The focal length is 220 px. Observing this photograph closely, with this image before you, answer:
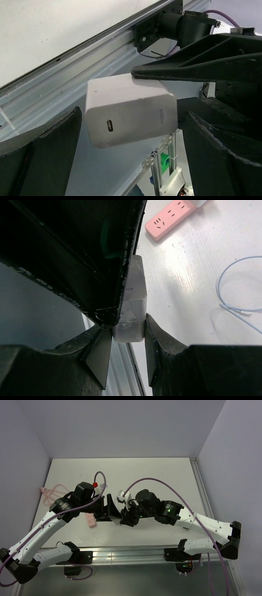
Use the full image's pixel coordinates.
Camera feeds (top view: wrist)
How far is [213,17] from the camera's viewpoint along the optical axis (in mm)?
726

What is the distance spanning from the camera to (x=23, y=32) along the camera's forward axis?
312 mm

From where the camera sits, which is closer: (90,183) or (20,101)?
(20,101)

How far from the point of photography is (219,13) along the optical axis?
689 mm

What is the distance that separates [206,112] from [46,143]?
0.113 meters

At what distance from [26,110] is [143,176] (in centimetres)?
64.1

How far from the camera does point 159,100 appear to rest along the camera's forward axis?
128mm

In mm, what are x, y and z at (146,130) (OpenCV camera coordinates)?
(10, 20, 134)

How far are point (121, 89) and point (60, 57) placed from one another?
0.872 ft

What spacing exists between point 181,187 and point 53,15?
2.991ft

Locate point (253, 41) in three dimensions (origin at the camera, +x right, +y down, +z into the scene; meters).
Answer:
(0.081, -0.037, 0.135)

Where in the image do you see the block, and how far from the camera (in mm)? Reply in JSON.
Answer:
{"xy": [130, 114], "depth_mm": 127}

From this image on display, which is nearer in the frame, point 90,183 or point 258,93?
point 258,93

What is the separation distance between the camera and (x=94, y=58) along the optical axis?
1.402ft

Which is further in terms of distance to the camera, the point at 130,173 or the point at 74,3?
the point at 130,173

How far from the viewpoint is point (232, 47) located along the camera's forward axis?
0.501 feet

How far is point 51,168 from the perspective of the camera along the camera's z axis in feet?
0.343

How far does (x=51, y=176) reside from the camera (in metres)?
0.104
